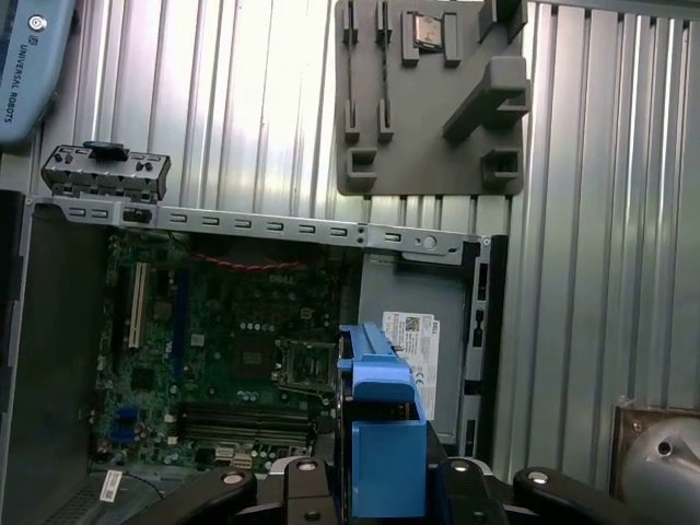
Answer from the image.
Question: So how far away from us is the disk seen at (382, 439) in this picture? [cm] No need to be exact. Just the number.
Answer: 12

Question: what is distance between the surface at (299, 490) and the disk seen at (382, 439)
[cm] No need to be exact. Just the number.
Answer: 3

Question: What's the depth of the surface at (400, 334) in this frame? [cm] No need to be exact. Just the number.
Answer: 31

